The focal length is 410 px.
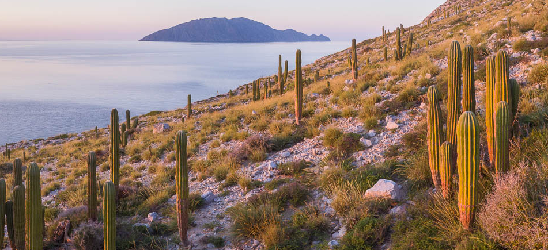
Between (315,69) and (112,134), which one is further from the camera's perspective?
(315,69)

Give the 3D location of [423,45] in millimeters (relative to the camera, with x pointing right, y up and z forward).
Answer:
(9429, 5013, 25056)

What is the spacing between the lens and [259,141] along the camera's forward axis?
512 inches

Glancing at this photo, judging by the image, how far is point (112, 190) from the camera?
748 cm

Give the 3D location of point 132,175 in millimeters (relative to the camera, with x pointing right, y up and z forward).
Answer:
(-4907, -1795, 14695)

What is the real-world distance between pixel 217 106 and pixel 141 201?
19684mm

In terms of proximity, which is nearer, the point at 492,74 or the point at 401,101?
the point at 492,74

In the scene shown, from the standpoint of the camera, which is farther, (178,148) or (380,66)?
(380,66)

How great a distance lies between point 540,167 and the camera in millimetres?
5933

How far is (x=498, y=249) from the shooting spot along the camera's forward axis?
5.03 m

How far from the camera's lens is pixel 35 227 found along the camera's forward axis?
7.55 meters

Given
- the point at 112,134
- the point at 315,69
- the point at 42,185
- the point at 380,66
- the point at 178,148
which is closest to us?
the point at 178,148

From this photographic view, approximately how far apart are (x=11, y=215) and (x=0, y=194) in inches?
19.6

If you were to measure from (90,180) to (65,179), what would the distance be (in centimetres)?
905

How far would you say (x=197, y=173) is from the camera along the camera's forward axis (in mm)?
12317

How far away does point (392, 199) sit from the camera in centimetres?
735

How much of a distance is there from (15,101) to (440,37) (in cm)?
6155

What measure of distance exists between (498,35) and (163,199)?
45.0 feet

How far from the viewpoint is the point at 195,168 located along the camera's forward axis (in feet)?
42.4

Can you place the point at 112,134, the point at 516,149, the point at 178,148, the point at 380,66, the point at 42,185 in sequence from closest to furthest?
the point at 516,149, the point at 178,148, the point at 112,134, the point at 42,185, the point at 380,66

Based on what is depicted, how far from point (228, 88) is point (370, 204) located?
60126mm

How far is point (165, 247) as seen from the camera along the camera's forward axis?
26.4 ft

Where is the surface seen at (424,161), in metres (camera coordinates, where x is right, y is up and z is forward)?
(3.00, -0.72, 7.81)
